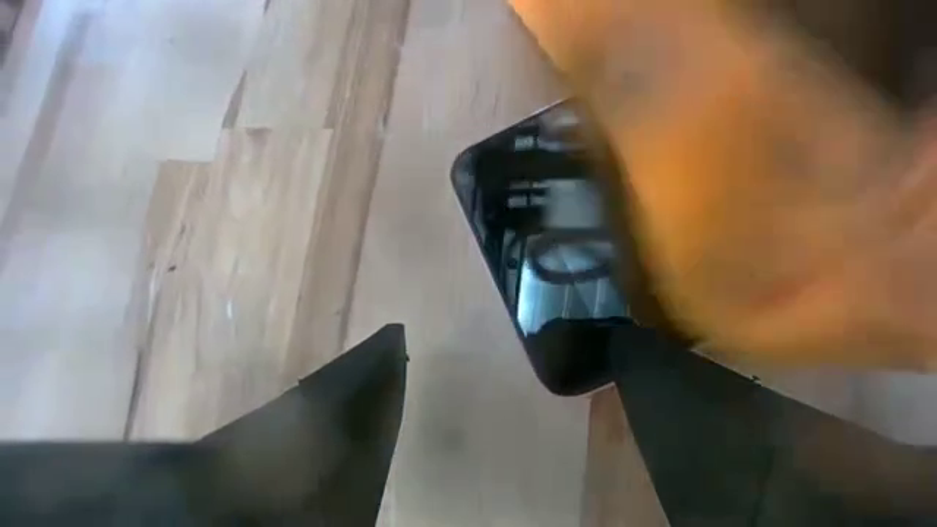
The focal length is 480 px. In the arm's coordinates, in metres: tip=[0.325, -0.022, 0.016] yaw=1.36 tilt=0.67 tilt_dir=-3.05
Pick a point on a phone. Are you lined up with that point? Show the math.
Phone: at (549, 286)
Where the gripper would land if it went straight down: (525, 358)
Gap right in the picture: about 0.007 m
Gap up in the picture: about 0.019 m
Picture right, in the arm's axes = (cos(yaw), sin(yaw)) = (cos(1.36), sin(1.36)) = (0.209, 0.978)
Picture up, in the arm's axes = (-sin(yaw), cos(yaw)) = (-0.978, 0.209)
Move = gap right * picture right + gap up * picture up = 0.007 * (0.209, 0.978) + 0.019 * (-0.978, 0.209) = (-0.017, 0.011) m
Goal = tip + move = (0.325, -0.022) + (-0.017, 0.011) = (0.308, -0.011) m
Length of the move = sqrt((-0.017)^2 + 0.011^2) = 0.02025 m
Lined up (within 0.02 m)? 0.02025 >= 0.02, so no
